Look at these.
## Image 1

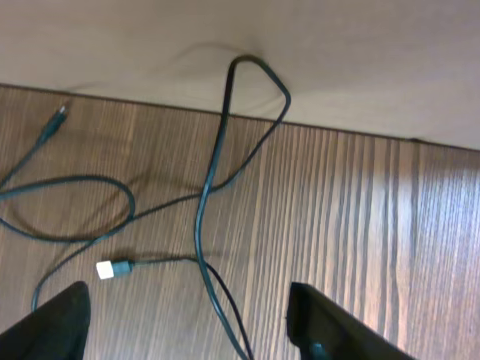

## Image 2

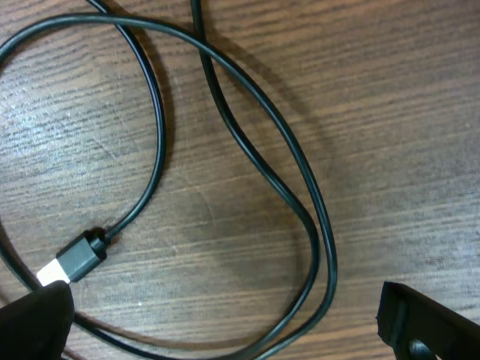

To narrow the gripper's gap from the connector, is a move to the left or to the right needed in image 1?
left
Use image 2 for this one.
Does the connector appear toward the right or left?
left
